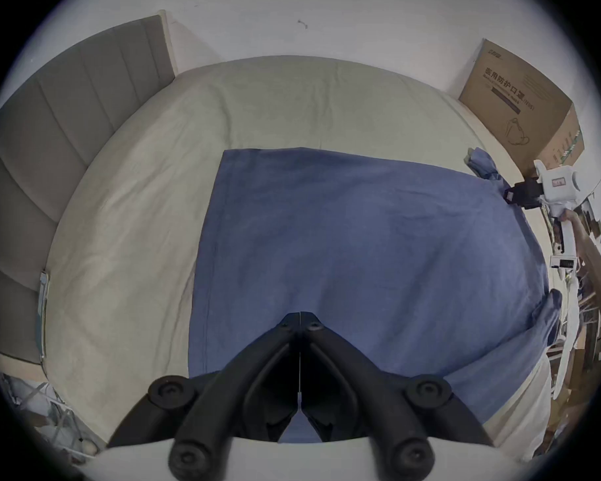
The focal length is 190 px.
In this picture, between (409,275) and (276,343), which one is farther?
(409,275)

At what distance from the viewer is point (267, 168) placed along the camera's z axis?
20.9 centimetres

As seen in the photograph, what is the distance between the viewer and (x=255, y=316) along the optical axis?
142mm

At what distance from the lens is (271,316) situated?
0.467ft

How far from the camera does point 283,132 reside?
24.3 centimetres

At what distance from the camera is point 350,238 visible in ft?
0.575

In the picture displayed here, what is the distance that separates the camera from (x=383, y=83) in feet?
1.388

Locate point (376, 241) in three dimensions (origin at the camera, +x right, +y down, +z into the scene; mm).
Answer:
(75, 1, 176)

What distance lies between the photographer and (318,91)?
329mm

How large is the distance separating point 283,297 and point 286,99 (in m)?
0.357

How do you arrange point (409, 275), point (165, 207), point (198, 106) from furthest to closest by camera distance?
point (198, 106) → point (165, 207) → point (409, 275)

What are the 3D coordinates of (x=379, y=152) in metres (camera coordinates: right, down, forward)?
(0.115, -0.128, 0.238)

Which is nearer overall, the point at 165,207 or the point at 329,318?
the point at 329,318

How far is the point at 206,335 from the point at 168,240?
0.347 feet

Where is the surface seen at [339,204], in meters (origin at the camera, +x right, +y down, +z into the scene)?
(0.041, -0.037, 0.191)

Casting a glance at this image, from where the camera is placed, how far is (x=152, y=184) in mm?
197

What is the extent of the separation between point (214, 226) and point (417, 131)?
1.318ft

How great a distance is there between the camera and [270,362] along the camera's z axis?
66mm

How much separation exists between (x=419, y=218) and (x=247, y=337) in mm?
218

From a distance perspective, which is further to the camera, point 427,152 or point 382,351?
point 427,152

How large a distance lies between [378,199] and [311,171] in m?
0.084

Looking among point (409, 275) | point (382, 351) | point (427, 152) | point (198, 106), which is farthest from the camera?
point (198, 106)

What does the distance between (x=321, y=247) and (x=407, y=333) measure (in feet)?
0.378
